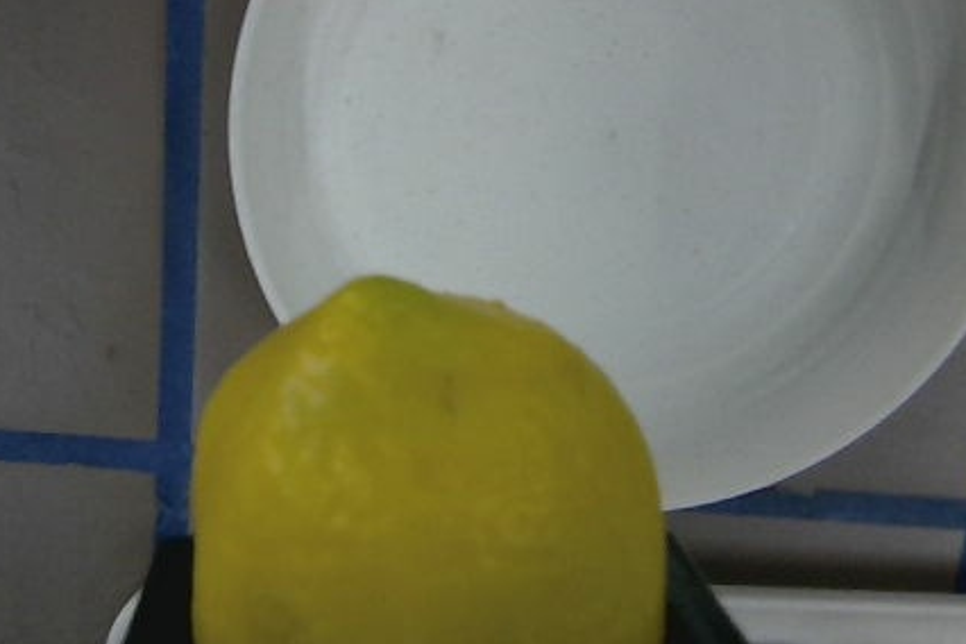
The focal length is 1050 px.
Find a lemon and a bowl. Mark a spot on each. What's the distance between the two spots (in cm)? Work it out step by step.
Lemon: at (429, 524), depth: about 11.8 cm
Bowl: at (640, 39), depth: about 27.6 cm
Offset across the image: about 10.6 cm
Depth offset = 27.6 - 11.8 = 15.8 cm
Total distance = sqrt(offset across the image^2 + depth offset^2) = sqrt(10.6^2 + 15.8^2) = 19.0 cm
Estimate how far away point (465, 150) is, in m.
0.283
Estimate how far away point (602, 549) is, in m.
0.124
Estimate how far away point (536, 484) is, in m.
0.122
